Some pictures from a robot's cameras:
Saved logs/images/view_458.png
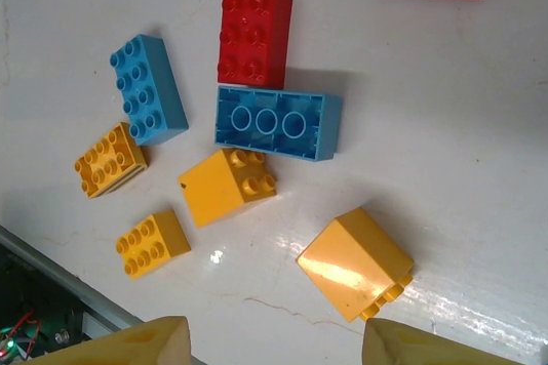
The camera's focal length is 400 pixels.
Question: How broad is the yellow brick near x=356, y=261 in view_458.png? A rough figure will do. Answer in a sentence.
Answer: To grasp the yellow brick near x=356, y=261 in view_458.png, the gripper must open about 42mm.

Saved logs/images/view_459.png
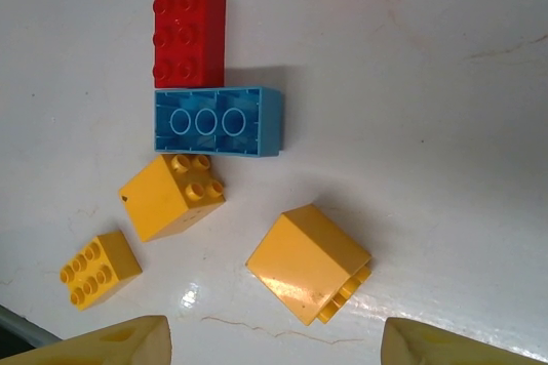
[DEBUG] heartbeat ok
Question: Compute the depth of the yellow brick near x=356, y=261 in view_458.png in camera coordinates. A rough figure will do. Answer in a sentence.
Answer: In camera coordinates, the yellow brick near x=356, y=261 in view_458.png has a depth of 177mm.

